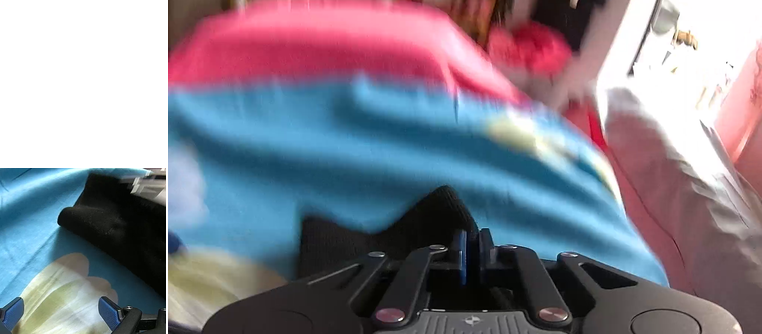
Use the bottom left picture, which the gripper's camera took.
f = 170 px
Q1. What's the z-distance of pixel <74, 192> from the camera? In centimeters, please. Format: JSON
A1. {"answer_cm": 26.0}

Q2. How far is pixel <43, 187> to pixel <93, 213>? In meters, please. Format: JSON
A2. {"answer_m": 0.090}

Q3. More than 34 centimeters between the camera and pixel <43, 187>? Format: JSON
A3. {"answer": false}

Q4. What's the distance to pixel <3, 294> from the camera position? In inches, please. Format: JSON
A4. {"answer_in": 6.4}

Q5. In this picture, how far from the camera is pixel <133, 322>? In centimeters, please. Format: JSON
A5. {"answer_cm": 8.4}

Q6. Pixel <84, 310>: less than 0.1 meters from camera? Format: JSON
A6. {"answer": false}

